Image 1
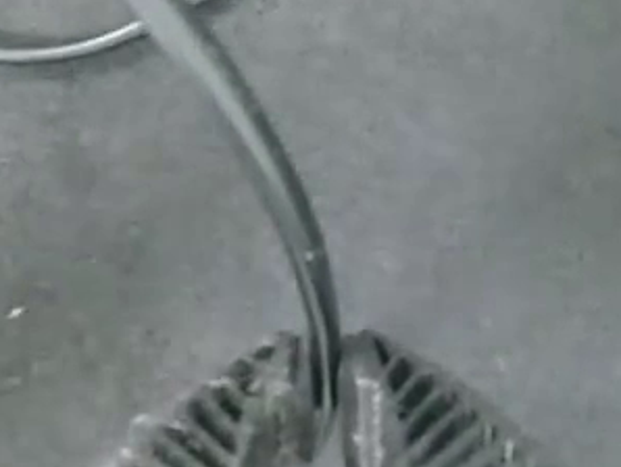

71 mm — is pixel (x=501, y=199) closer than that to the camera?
No.
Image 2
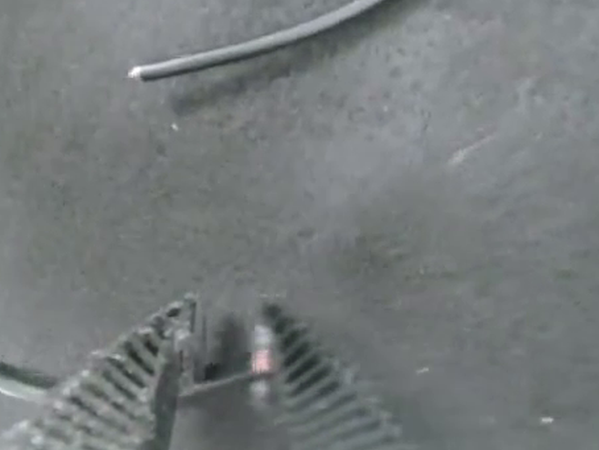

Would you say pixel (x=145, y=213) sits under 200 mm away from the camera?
Yes.
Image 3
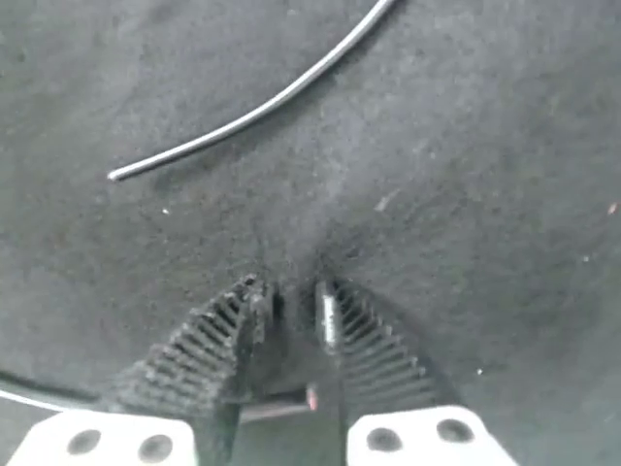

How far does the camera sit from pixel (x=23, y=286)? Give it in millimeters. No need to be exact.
About 136 mm.
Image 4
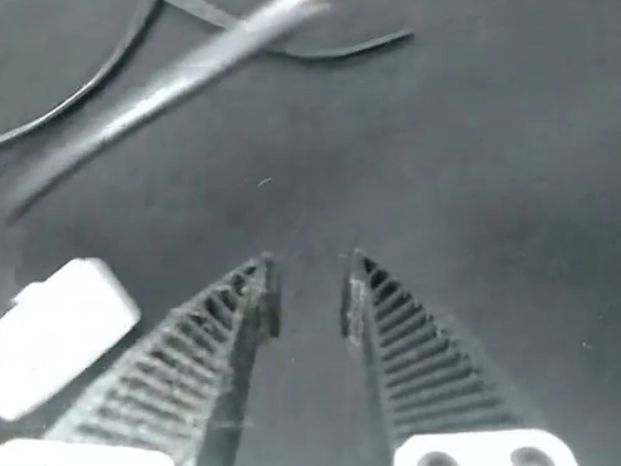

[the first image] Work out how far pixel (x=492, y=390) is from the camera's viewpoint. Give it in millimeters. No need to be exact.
About 178 mm.
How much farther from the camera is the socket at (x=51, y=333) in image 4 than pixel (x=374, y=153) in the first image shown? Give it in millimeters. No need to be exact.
28 mm.
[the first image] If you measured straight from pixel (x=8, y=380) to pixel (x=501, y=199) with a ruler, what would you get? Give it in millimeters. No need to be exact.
About 100 mm.
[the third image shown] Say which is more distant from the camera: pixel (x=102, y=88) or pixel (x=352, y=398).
Pixel (x=102, y=88).
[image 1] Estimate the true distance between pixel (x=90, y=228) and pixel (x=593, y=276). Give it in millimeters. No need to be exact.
About 94 mm.
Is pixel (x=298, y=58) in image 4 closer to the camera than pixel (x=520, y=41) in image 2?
No.
